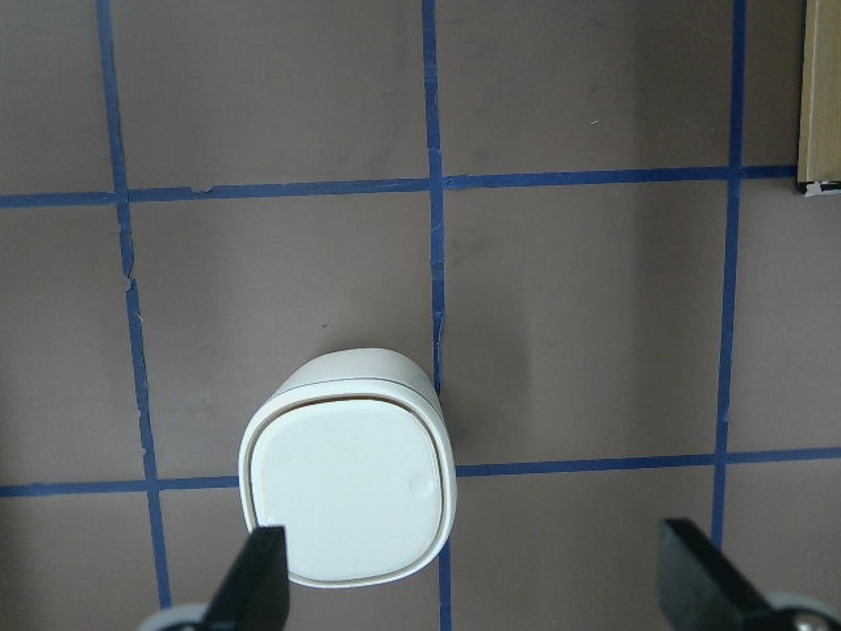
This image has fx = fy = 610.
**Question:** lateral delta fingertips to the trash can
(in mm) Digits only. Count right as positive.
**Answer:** -56

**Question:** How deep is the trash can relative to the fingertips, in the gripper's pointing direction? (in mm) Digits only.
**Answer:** 196

